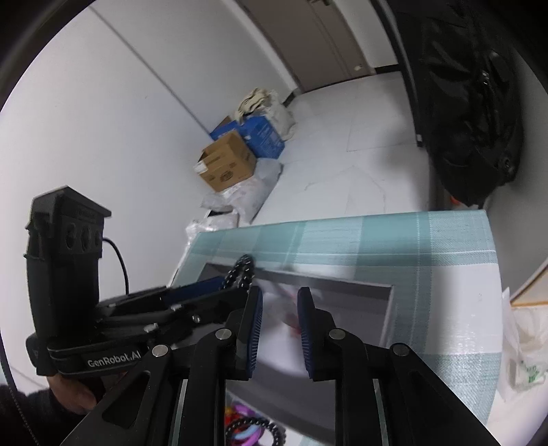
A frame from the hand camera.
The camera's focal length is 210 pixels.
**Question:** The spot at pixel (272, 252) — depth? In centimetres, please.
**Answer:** approximately 26 centimetres

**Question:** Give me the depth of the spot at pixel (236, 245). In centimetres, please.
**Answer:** approximately 31 centimetres

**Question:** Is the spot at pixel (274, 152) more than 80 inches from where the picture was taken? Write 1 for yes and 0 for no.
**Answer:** 0

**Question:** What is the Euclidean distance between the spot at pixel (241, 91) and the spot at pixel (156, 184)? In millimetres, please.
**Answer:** approximately 1070 millimetres

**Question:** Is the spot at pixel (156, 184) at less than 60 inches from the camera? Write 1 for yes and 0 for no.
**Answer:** 1

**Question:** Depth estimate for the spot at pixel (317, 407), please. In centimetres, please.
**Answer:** approximately 12 centimetres

